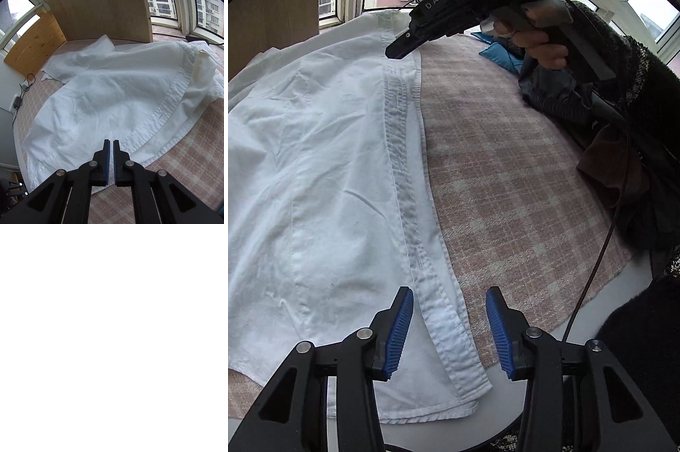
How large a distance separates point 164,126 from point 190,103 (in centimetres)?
5.6

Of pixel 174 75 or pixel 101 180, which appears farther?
pixel 174 75

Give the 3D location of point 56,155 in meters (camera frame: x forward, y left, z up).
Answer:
(0.185, 0.115, -0.090)

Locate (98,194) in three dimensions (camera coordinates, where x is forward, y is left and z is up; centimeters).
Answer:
(13.9, 2.2, -14.1)

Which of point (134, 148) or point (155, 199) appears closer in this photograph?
point (155, 199)

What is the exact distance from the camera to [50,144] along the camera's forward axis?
199 millimetres

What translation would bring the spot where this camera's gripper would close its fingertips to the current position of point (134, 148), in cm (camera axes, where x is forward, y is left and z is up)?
(1.9, -3.2, -1.3)

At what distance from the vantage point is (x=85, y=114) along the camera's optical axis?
19.7 cm

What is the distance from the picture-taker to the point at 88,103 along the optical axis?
0.193m

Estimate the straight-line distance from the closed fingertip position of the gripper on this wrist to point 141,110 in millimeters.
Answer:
71

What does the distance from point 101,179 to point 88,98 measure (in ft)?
0.501

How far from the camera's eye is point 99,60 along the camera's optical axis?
205 mm

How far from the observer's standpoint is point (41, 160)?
194 millimetres

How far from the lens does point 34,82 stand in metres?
0.457

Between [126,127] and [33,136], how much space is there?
0.757ft

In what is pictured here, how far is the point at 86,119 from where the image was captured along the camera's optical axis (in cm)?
19.5

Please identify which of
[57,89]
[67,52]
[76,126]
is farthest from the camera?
[67,52]

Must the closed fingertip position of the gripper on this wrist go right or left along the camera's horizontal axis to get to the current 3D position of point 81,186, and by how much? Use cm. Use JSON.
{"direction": "left", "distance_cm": 2.0}

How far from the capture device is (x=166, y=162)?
0.126 meters

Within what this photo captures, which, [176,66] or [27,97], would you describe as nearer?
[176,66]

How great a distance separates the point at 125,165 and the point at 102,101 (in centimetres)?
13.0

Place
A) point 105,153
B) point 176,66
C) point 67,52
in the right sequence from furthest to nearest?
point 67,52 > point 176,66 > point 105,153

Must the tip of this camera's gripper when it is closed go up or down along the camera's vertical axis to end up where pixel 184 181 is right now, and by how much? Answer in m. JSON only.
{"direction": "down", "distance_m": 0.058}

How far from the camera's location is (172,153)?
0.127 metres

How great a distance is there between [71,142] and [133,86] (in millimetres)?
149

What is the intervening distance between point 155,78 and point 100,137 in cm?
13.1

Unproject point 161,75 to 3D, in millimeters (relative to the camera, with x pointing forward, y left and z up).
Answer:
(148, -79, 57)
